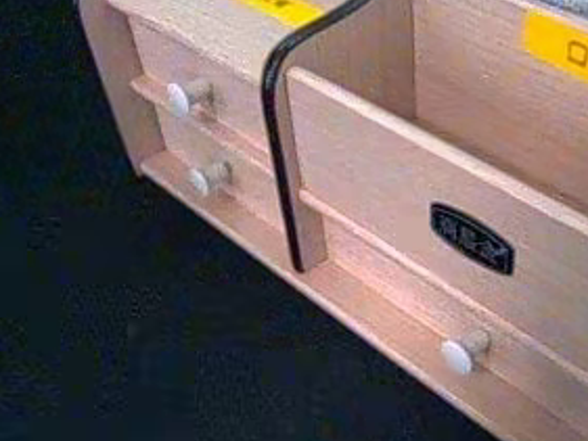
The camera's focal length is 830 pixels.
Q1. Find the depth of the point at (256, 153). Round it. Answer in a sentence.
A1. Relative to the camera, the point at (256, 153) sits at a depth of 31 centimetres.

Q2. Less than 50 centimetres from the camera: is that where the point at (109, 320) is? True or false?
A2. true

Q3. How far do you reckon the point at (509, 345) is from the point at (256, 153)? Round it. Answer in a sentence.
A3. The direct distance between the point at (509, 345) and the point at (256, 153) works out to 12 centimetres.

Q4. Guess how far the point at (509, 345) is from the lens. Round it. Answer in a sentence.
A4. The point at (509, 345) appears at a camera distance of 24 centimetres.

Q5. The point at (26, 237) closer than 20 centimetres to the lens? True or false?
A5. false

